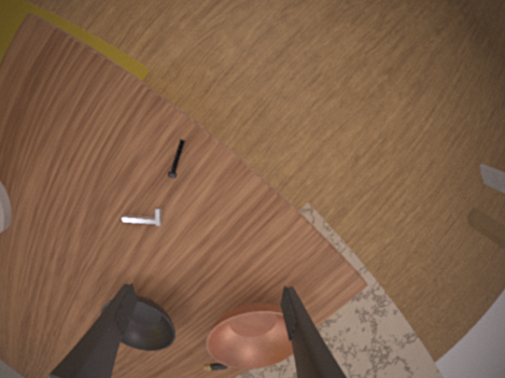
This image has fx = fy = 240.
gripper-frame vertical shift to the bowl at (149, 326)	down by 7 inches
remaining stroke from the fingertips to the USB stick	4 inches
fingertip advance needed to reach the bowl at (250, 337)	4 inches
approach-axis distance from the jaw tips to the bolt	5 inches
